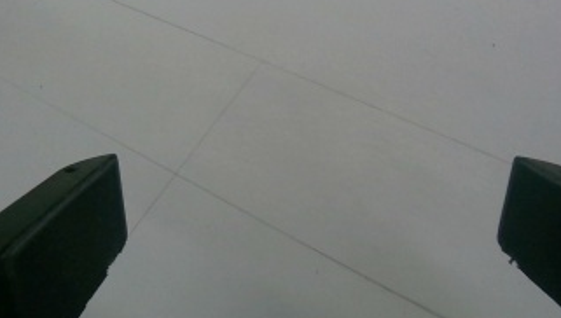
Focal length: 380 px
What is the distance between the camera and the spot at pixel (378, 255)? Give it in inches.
7.4 inches
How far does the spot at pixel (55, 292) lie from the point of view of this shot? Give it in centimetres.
6.4 centimetres
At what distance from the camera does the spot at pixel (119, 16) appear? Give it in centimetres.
26.7 centimetres
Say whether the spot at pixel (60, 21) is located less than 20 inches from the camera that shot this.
yep
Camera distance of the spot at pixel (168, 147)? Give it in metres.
0.217 metres
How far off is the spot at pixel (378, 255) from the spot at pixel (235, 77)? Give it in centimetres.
13.5 centimetres
